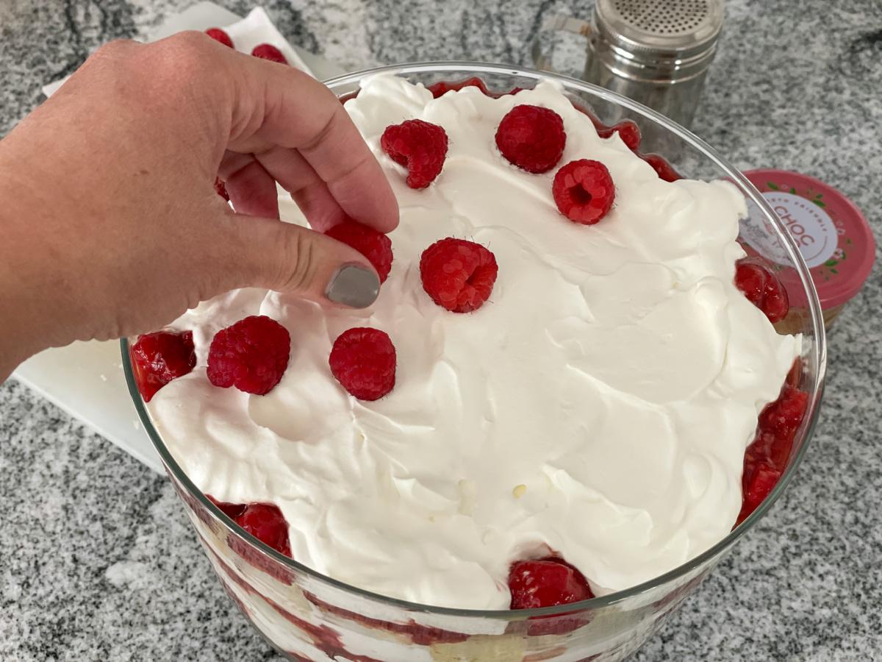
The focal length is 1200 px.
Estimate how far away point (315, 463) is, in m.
0.325
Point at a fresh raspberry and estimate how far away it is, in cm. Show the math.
Position in the image: (250, 354)
Edges: (208, 378), (289, 335)
Span in the image = √((289 − 208)² + (378 − 335)²) = 92 px
Actual span ≈ 2.6 cm
Distance from the camera = focal length × actual span ÷ span in the image = 1200 × 2.6 ÷ 92 = 33.9 cm
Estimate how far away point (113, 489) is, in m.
0.412
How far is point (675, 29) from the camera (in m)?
0.465
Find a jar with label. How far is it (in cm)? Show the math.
Position in the image: (817, 238)
Edges: (782, 171), (847, 300)
Span in the image = √((847 − 782)² + (300 − 171)²) = 144 px
Actual span ≈ 5.4 cm
Distance from the camera = focal length × actual span ÷ span in the image = 1200 × 5.4 ÷ 144 = 45.0 cm
